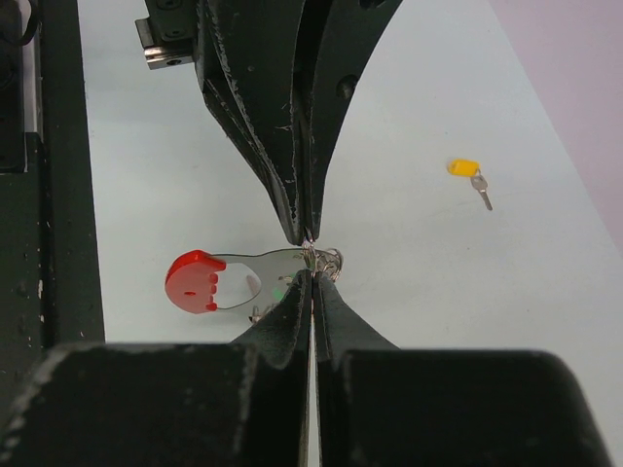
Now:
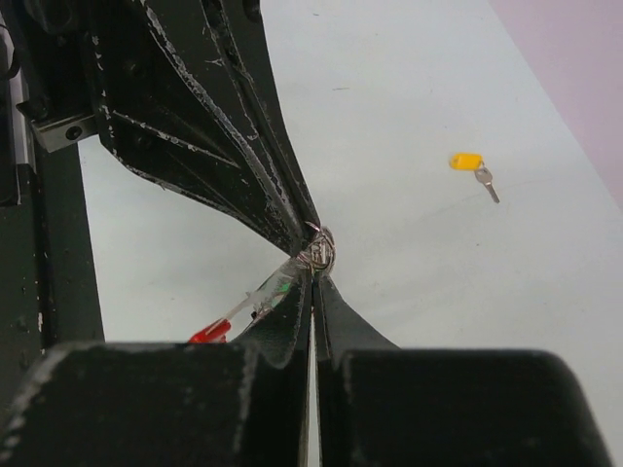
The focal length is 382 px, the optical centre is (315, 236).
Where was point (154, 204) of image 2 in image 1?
[159, 183]
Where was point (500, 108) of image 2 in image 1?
[500, 119]
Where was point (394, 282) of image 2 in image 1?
[387, 278]
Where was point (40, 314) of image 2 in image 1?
[40, 281]
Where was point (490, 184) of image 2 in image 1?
[484, 191]
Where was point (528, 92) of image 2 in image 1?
[527, 106]
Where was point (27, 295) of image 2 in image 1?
[29, 262]
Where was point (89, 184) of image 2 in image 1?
[95, 158]
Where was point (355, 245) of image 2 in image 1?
[352, 239]
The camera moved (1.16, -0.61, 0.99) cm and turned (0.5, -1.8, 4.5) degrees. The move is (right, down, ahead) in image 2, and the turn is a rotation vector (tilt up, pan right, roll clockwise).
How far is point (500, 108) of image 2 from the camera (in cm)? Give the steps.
Match in image 1: (500, 119)
Lens distortion: small
Corrected for the turn = (500, 119) rotated by (-0.5, 1.8, -4.5) degrees = (505, 106)
Disparity in x = 505 - 500 = 5 px, too small to triangulate
Depth by eye: about 58.9 cm
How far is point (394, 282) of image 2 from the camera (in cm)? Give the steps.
Match in image 1: (387, 278)
Lens distortion: small
Corrected for the turn = (387, 278) rotated by (-0.5, 1.8, -4.5) degrees = (403, 275)
Disparity in x = 403 - 394 = 9 px, too small to triangulate
Depth by eye: about 41.2 cm
